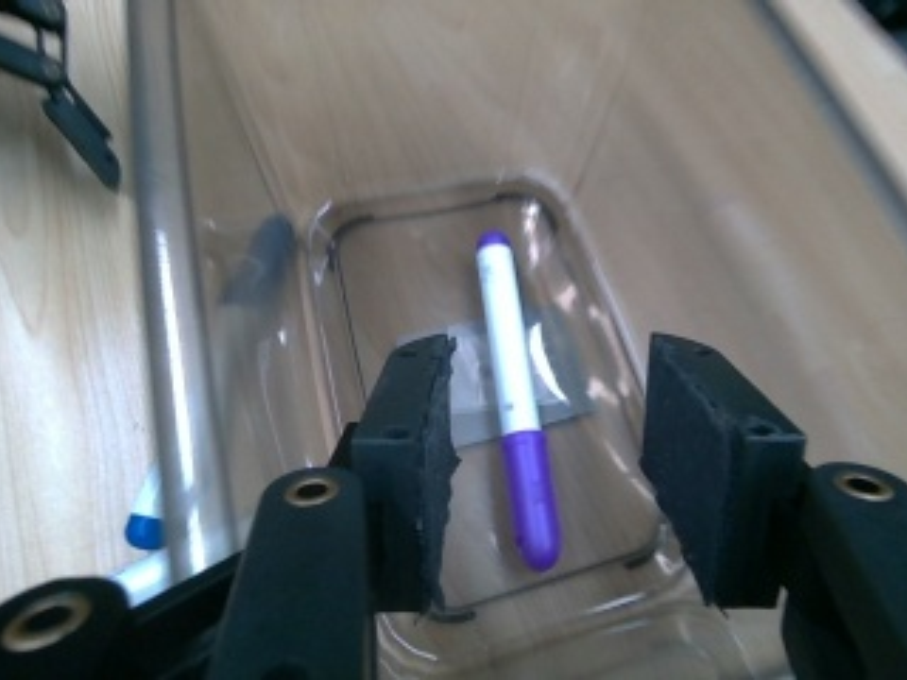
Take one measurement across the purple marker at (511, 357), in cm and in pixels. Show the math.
Real size ≈ 13.6 cm
Endpoints: (492, 230), (543, 569)
Size in the image = √((543 − 492)² + (569 − 230)²) = 343 px
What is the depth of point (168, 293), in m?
0.249
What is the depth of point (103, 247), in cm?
25.7
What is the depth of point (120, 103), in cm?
29.1
